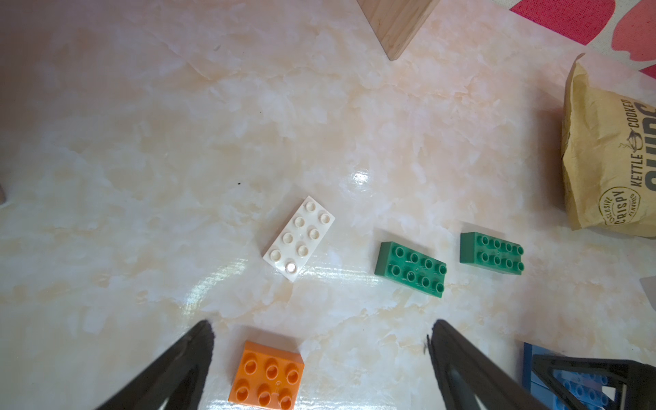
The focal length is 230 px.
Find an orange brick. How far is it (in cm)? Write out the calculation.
Pixel: (270, 373)
Edges: (237, 371), (298, 386)
Size in pixels = sqrt((298 - 237)^2 + (386 - 371)^2) = 63 px
True size ≈ 4.7 cm
Distance from the camera = focal length * true size / size in pixels = 230 * 4.7 / 63 = 17.2 cm
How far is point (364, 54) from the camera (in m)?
0.278
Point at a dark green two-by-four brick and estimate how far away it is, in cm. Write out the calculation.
Pixel: (404, 265)
Edges: (378, 256), (444, 280)
Size in pixels = sqrt((444 - 378)^2 + (280 - 256)^2) = 70 px
True size ≈ 6.7 cm
Distance from the camera = focal length * true size / size in pixels = 230 * 6.7 / 70 = 22.0 cm
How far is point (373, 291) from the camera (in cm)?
22.3
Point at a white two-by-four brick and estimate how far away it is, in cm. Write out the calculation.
Pixel: (299, 238)
Edges: (278, 269), (322, 206)
Size in pixels = sqrt((322 - 278)^2 + (269 - 206)^2) = 77 px
True size ≈ 6.2 cm
Distance from the camera = focal length * true size / size in pixels = 230 * 6.2 / 77 = 18.5 cm
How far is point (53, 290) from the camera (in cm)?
16.2
